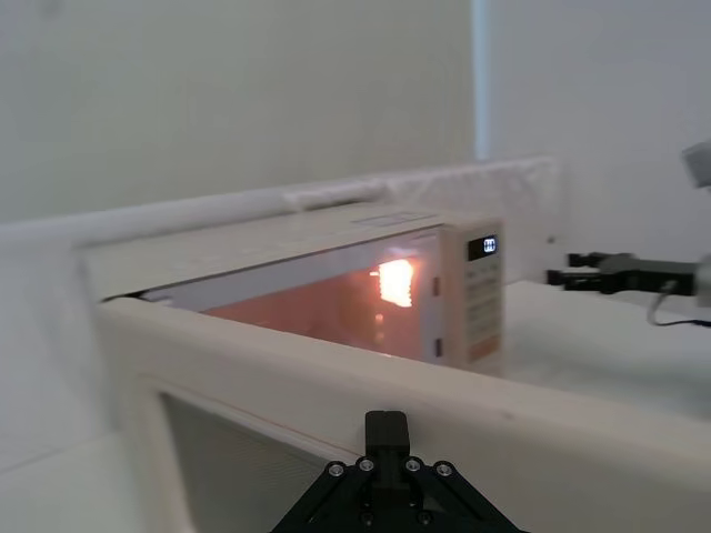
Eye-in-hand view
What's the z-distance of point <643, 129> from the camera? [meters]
0.881

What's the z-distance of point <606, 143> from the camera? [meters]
0.941

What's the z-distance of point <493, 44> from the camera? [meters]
1.079

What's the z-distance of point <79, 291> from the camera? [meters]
0.537

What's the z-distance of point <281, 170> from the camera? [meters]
0.795

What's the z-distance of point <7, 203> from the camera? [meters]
0.568

